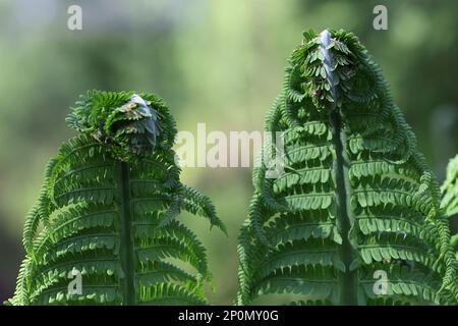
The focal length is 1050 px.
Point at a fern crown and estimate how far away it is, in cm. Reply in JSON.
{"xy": [122, 121], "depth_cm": 53.0}
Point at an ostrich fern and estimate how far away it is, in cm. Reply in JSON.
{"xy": [116, 213], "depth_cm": 55.3}
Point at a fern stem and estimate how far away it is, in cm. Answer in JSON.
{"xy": [340, 184], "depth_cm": 56.1}
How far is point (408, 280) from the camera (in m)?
0.55
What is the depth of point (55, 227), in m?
0.54
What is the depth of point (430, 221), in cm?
54.9
